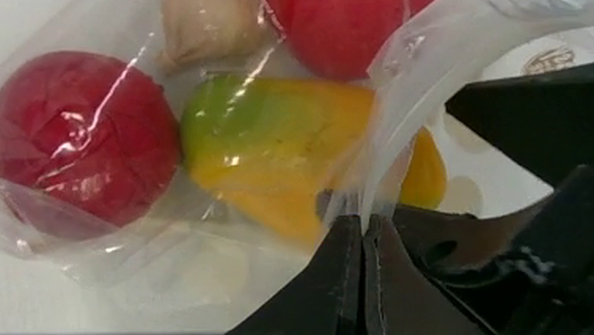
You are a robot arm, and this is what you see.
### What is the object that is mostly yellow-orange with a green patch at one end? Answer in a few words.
a mango, real or toy

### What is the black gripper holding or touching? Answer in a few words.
a clear plastic bag

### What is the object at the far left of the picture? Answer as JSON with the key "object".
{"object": "round red fruit"}

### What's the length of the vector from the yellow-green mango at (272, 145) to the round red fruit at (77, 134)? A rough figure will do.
7 cm

